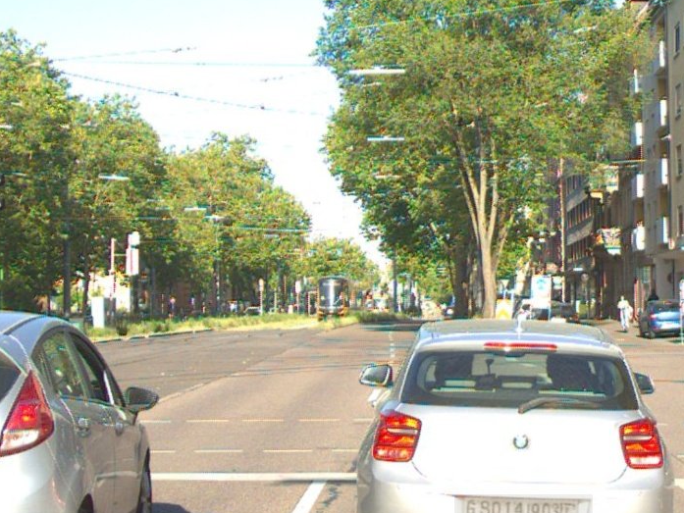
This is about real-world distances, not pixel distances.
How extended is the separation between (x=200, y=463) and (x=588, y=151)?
55414mm

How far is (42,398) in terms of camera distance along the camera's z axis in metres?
7.26

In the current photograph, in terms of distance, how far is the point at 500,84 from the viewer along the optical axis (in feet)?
224

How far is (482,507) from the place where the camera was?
8094 mm

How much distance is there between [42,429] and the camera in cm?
727

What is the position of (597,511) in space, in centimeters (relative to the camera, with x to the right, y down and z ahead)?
(131, 125, 801)

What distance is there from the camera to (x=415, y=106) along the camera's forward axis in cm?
6576

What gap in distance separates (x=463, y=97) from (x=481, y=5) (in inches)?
146

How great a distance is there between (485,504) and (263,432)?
34.1ft

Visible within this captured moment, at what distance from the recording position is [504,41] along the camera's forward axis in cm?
6710

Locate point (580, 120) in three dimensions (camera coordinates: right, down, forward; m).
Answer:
(9.92, -5.44, 65.73)

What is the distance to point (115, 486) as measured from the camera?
838 cm

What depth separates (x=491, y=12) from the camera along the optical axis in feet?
211

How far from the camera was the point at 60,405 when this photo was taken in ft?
24.6

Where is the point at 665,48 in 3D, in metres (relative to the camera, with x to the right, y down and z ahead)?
(16.00, -9.81, 77.59)
